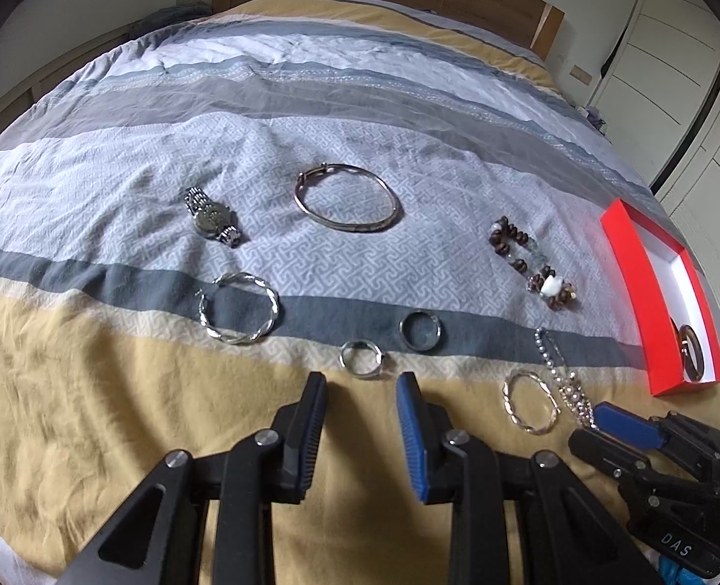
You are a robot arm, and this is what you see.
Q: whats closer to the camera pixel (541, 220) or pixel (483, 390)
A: Pixel (483, 390).
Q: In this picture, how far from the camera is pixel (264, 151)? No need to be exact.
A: 8 in.
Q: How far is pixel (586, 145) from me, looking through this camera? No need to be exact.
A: 19 in.
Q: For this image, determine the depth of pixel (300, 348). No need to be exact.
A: 5 in.
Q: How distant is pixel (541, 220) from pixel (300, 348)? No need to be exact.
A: 9 in.
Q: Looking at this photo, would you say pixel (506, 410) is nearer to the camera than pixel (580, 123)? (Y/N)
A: Y.
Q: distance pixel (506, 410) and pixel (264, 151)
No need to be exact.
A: 9 in.
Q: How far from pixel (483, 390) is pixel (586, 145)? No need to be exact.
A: 28 in.
